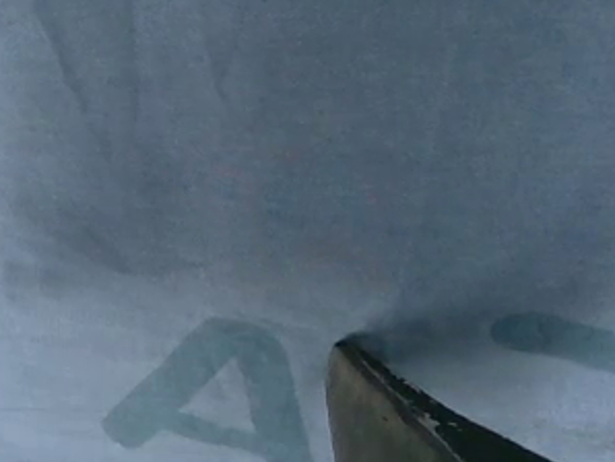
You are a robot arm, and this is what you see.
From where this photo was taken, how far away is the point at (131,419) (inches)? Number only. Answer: 6.8
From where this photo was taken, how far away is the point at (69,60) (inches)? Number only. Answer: 4.5
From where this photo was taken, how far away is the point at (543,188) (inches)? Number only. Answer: 4.5
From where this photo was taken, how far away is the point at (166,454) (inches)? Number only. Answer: 7.0
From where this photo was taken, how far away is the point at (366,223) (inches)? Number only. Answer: 4.9
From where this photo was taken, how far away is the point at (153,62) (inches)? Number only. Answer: 4.5
